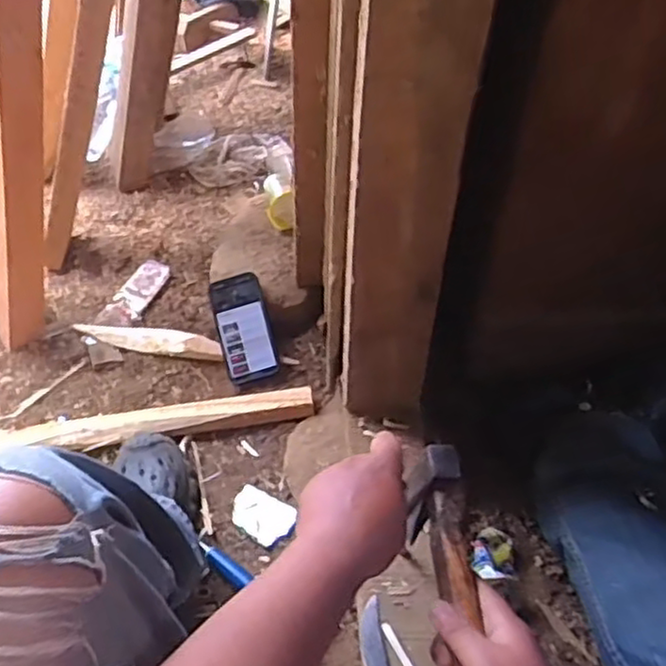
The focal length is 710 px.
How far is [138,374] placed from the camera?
3.547 feet

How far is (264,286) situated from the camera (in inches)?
43.41

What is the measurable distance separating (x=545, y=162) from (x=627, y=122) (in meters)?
0.086

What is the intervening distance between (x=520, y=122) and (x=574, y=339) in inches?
11.50

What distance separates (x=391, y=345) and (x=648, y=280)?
12.14 inches

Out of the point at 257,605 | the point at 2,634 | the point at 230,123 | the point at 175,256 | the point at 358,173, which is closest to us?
the point at 2,634

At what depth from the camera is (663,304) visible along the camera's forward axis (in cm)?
87.8

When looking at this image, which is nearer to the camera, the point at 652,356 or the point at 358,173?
the point at 358,173

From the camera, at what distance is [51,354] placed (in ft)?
3.632

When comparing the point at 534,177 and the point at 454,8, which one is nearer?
the point at 454,8

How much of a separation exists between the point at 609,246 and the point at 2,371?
0.886 meters

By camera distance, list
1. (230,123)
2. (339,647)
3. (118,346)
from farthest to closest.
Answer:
(230,123) > (118,346) > (339,647)

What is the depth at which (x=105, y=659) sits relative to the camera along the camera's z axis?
414 millimetres

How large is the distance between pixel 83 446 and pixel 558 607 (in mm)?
639

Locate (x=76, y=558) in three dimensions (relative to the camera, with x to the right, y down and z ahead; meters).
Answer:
(-0.157, 0.137, 0.419)

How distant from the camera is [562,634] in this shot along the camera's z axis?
83.9 centimetres

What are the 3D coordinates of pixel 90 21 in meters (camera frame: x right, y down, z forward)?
(-0.333, -0.428, 0.936)

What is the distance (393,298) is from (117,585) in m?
0.421

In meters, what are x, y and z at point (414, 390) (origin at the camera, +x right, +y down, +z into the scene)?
(0.092, 0.068, 0.864)

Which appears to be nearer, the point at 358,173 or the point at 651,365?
the point at 358,173

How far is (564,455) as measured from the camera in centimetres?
84.5

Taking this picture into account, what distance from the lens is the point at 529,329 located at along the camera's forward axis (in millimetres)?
934

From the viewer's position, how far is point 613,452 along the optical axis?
2.723 ft
